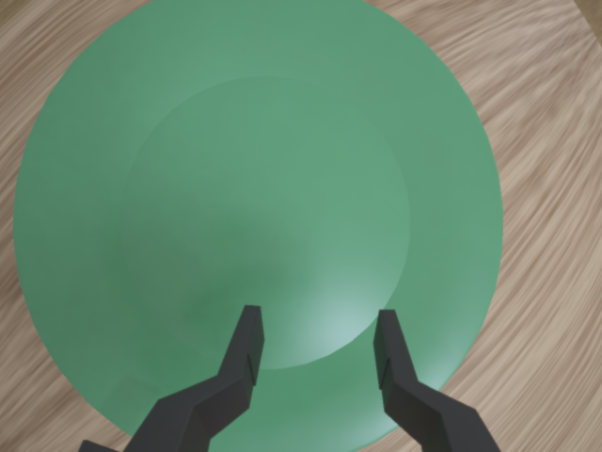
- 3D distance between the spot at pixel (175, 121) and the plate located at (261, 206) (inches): 2.2
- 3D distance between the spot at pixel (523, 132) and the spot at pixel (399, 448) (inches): 8.9
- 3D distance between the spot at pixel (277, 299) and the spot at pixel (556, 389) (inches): 10.0
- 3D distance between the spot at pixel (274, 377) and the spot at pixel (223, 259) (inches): 2.4
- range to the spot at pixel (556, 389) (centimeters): 19.4
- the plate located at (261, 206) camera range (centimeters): 14.6
